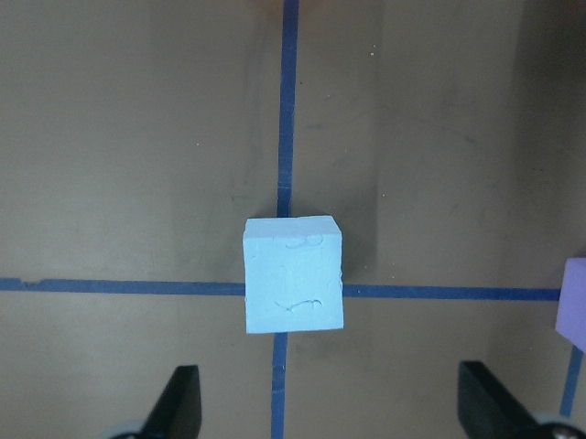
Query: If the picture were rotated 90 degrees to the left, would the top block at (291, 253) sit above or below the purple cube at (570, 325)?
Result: below
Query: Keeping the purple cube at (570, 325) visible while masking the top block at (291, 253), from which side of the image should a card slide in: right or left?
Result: left
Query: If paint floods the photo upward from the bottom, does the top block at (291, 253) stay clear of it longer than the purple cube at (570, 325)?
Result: yes
